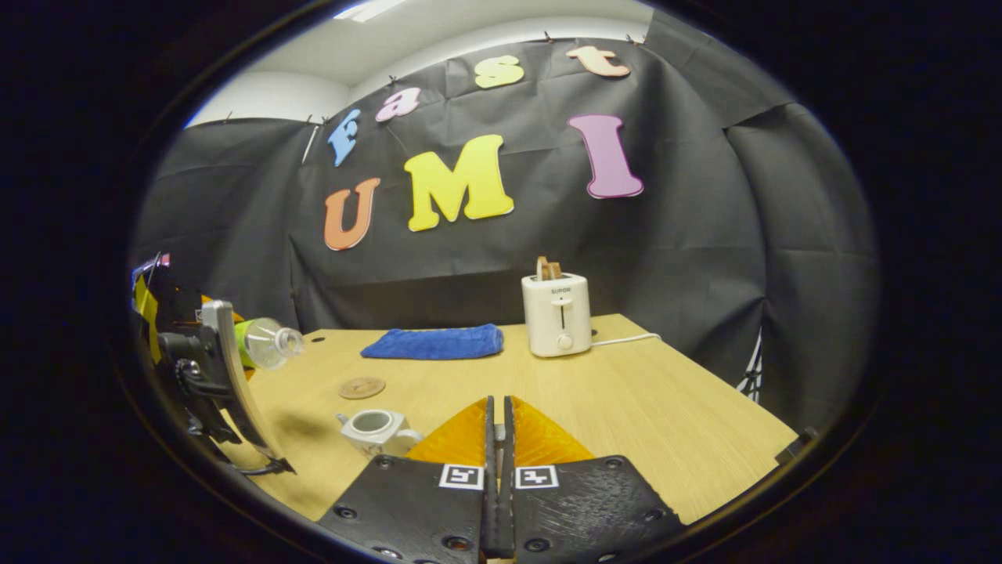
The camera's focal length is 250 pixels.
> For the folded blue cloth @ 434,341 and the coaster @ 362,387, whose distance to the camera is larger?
folded blue cloth
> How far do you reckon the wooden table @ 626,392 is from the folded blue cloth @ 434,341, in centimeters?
44.2
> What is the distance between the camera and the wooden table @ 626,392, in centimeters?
28.9
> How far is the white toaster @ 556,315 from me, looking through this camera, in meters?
0.452
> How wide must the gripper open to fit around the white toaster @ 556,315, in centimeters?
12.5
